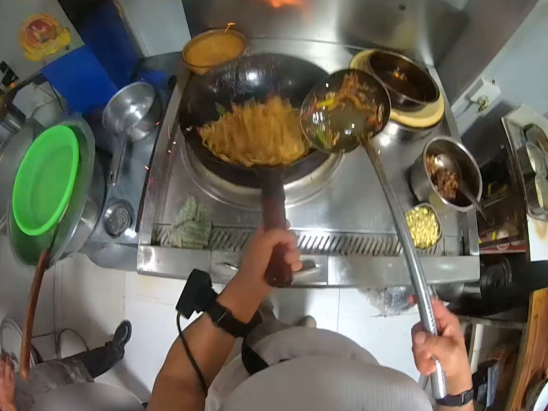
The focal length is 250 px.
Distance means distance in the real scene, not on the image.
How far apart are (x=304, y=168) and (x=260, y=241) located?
27.5 cm

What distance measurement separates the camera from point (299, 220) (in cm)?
56.5

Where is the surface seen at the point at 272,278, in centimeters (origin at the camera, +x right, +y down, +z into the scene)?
(-0.3, 9.8, 32.6)

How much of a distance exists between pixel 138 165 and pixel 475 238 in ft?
3.071

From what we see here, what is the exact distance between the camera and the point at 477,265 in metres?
0.504

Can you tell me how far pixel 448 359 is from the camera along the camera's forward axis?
0.644ft

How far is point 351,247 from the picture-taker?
0.554 m

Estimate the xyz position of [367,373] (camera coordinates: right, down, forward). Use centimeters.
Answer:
(10.3, 18.2, 21.6)

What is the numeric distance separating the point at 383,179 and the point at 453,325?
21.1 centimetres

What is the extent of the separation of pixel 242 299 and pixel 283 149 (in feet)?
0.952

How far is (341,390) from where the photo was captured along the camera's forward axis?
0.622ft

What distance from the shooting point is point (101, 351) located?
954 millimetres

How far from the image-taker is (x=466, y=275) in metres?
0.497

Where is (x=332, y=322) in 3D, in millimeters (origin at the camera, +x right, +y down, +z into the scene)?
(296, 594, 1156)

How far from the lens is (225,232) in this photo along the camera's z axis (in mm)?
567

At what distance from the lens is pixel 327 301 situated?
1.191m
